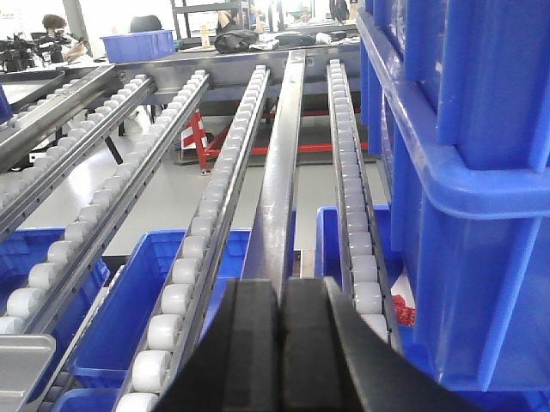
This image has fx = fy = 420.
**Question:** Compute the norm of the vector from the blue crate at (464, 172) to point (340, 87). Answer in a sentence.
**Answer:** I get 71.3 centimeters.

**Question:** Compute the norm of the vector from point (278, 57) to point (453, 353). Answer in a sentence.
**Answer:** I get 84.1 centimeters.

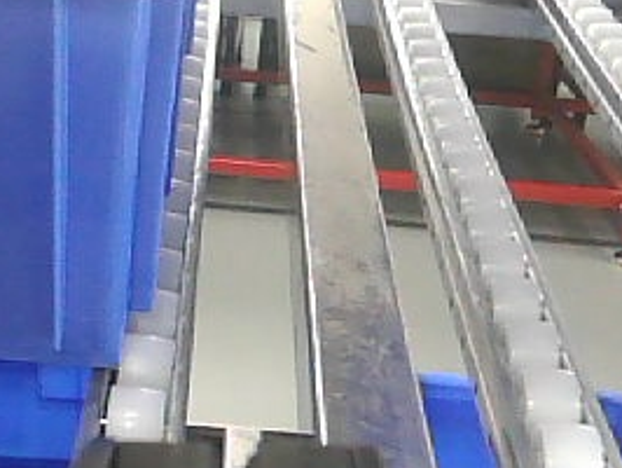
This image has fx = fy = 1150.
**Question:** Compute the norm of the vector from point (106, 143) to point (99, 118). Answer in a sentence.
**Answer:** I get 1.0 centimeters.

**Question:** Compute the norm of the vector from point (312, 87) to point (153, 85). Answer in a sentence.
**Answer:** I get 34.0 centimeters.

